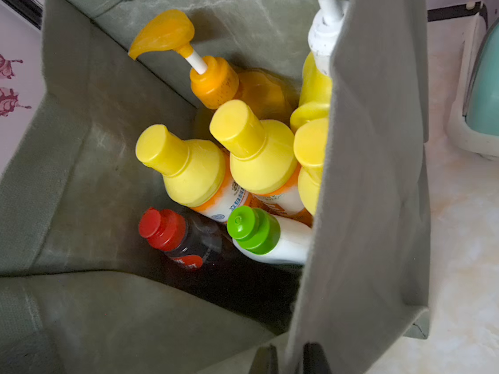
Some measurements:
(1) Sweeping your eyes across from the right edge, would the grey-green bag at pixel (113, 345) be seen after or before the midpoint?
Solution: after
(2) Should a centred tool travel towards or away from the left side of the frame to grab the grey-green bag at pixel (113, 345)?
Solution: towards
